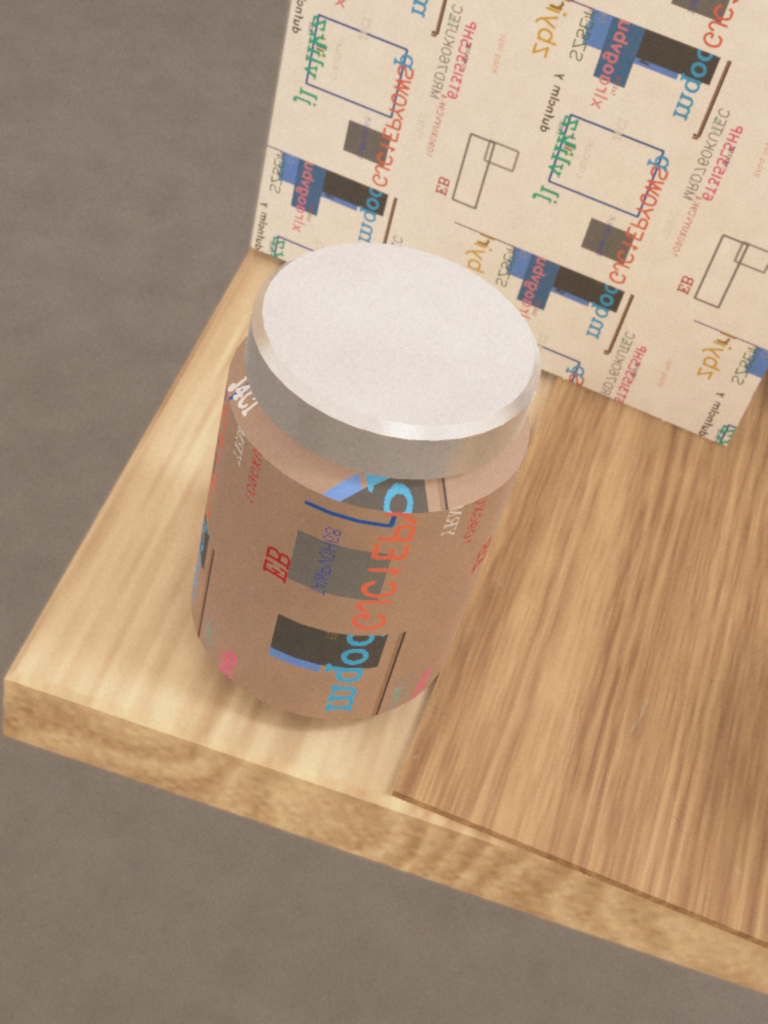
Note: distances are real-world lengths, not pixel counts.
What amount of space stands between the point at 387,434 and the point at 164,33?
2.129 meters

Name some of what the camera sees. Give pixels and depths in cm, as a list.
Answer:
- jar (359, 476): 28.7 cm

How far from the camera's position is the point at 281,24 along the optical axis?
2339mm

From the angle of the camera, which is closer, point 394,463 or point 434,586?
point 394,463

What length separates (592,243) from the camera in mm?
419

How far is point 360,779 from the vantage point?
13.36 inches

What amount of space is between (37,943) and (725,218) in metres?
0.998

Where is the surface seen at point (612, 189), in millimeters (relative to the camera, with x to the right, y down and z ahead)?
(65, -91, 405)

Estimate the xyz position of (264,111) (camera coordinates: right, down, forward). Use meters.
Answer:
(-0.179, -0.601, 2.150)

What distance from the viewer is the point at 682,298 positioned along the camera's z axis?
1.375ft

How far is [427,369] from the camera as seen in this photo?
289mm

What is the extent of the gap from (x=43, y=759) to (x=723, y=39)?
109.5 cm

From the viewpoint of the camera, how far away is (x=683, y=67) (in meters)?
0.375

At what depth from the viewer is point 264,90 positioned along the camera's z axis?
2191mm

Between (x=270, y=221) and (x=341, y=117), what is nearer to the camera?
(x=341, y=117)

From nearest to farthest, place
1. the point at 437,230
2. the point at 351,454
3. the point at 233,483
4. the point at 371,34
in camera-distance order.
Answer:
1. the point at 351,454
2. the point at 233,483
3. the point at 371,34
4. the point at 437,230

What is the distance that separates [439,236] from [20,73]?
1824 millimetres

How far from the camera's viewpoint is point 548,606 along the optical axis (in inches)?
15.21
